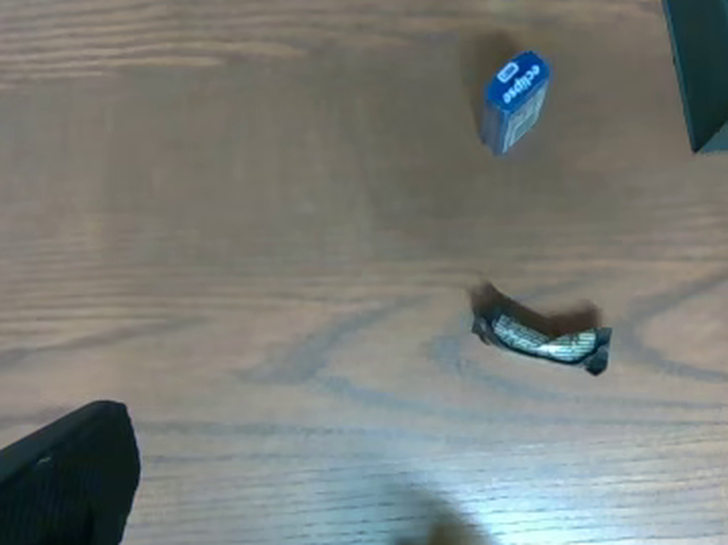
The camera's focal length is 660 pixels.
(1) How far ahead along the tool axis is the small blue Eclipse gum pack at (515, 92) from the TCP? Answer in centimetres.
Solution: 29.1 cm
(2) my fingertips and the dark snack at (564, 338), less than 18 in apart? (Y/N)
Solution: Y
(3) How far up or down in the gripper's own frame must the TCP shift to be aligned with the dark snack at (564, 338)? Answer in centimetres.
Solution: down 16.5 cm
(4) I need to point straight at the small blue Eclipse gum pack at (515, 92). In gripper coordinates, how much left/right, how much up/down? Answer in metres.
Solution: right 0.047 m, then down 0.034 m
